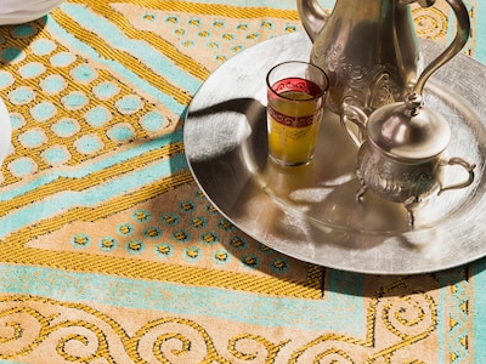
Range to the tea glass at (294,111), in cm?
approximately 130.5cm

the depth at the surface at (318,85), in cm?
approximately 131.9cm

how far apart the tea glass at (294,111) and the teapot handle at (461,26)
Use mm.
approximately 154mm

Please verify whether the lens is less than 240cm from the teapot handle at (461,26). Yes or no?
yes

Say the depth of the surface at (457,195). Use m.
approximately 1.329m

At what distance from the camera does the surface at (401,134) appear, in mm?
approximately 1245mm

